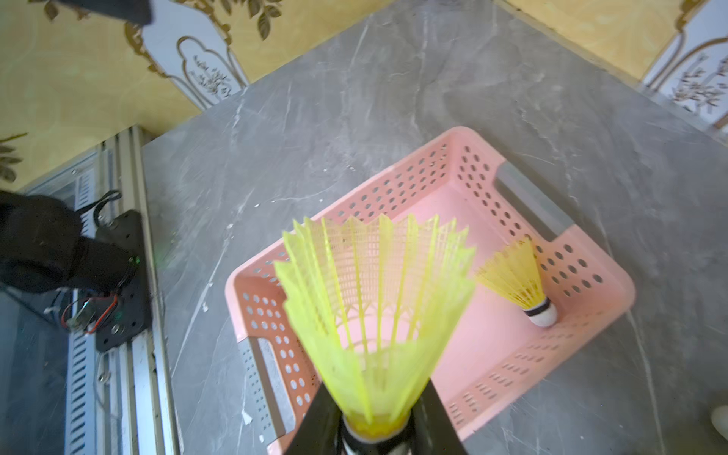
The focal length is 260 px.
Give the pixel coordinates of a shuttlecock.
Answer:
(374, 315)

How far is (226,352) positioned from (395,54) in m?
0.530

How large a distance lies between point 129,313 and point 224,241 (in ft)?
0.478

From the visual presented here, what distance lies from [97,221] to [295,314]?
54.4cm

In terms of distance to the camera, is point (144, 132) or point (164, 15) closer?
point (164, 15)

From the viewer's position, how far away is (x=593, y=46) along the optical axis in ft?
1.326

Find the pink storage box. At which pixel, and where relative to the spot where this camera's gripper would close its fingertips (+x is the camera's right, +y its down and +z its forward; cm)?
(414, 184), offset (5.0, -10.1, 21.4)

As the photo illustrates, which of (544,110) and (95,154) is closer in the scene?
(544,110)

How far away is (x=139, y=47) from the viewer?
43.5 centimetres

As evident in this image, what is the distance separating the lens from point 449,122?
396 millimetres

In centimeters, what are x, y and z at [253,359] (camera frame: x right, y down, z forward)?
(-10.4, 10.6, 22.3)

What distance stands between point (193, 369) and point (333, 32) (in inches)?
24.27

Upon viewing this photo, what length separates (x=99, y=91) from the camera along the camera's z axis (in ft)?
1.489

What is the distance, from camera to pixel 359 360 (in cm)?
5.2

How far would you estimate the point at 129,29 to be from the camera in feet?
1.360

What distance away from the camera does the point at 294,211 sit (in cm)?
37.9

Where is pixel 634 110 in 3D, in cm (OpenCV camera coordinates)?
(36.0, -15.4, 35.1)

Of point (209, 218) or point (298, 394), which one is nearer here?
point (298, 394)

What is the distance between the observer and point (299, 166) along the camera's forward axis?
41.4 cm
